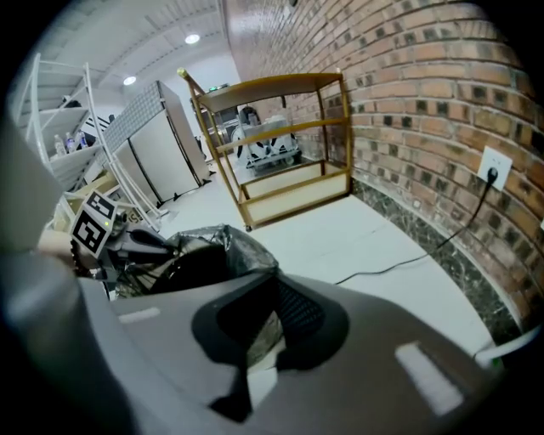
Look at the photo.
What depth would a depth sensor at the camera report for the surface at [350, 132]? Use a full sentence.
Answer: The surface at [350, 132] sits 0.569 m from the camera.
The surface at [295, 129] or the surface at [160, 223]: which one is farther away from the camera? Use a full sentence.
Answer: Of the surface at [295, 129] and the surface at [160, 223], the one farther from the camera is the surface at [160, 223].
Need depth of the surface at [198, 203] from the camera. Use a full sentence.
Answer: From where the picture was taken, the surface at [198, 203] is about 1.356 m away.
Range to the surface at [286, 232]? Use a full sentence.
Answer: The camera sees the surface at [286, 232] at a depth of 0.648 m.
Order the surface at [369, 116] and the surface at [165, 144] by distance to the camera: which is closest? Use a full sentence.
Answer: In the depth comparison of the surface at [369, 116] and the surface at [165, 144], the closer one is the surface at [369, 116].
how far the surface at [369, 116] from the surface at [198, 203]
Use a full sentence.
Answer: The direct distance between the surface at [369, 116] and the surface at [198, 203] works out to 1.642 m.
